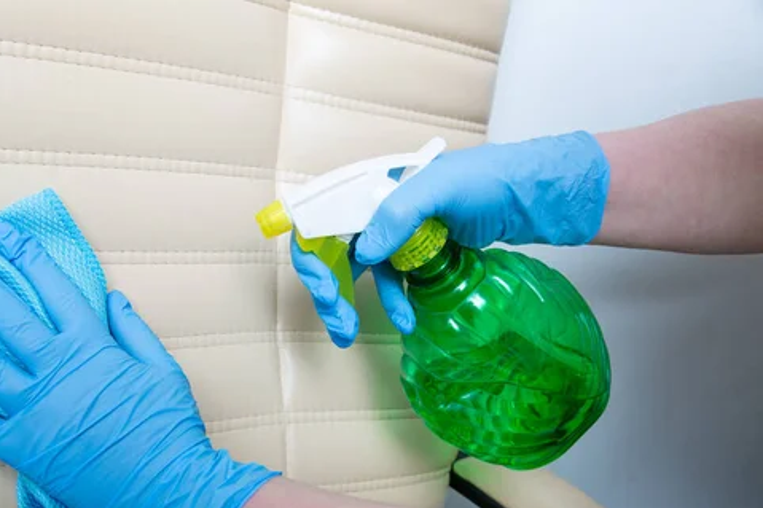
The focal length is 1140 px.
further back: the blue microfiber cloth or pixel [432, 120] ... Pixel [432, 120]
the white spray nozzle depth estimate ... 0.605 metres
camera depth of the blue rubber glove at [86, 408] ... 0.589 metres
